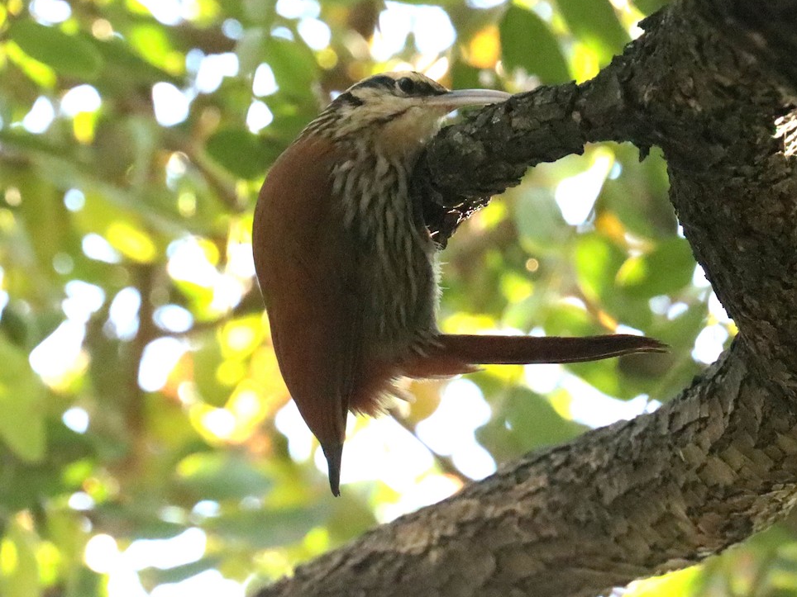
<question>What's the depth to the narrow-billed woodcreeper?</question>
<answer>Maybe 18.5 in.</answer>
